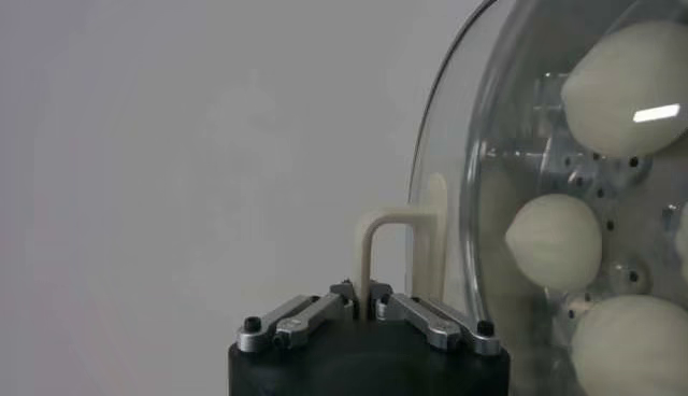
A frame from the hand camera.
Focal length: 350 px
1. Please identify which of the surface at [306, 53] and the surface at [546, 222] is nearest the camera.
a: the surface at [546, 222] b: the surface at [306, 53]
a
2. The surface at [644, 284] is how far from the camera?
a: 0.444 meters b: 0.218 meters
b
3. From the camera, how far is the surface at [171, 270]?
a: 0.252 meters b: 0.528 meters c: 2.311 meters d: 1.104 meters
b
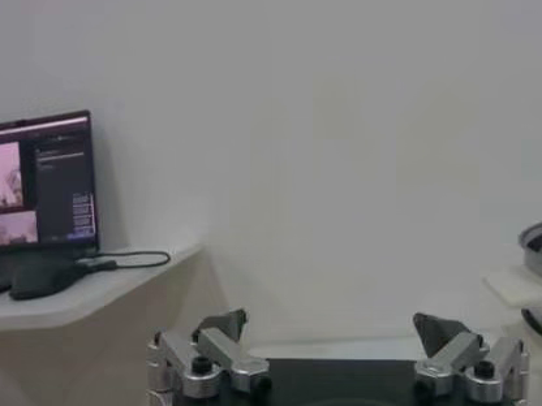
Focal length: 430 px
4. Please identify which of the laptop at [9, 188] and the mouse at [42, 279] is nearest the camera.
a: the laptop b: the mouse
b
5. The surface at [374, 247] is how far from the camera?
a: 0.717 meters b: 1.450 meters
a
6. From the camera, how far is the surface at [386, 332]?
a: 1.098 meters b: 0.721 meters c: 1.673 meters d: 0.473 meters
b
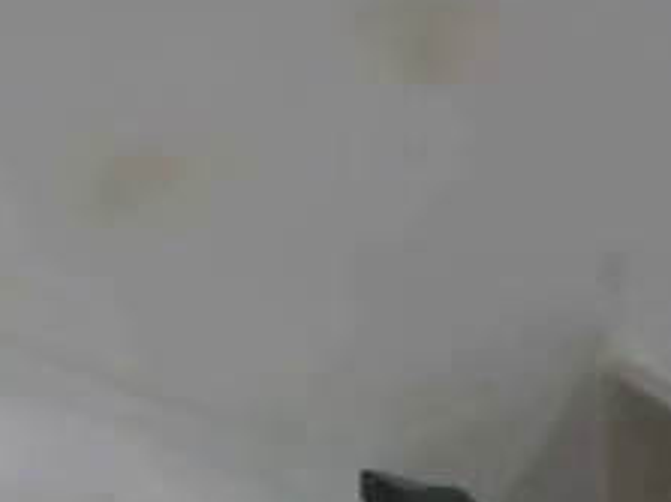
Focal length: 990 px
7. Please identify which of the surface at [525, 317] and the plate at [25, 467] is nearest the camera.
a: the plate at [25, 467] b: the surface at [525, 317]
a
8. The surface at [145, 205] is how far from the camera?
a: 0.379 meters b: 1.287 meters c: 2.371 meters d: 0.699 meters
d
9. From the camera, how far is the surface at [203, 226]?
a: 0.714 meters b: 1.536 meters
a
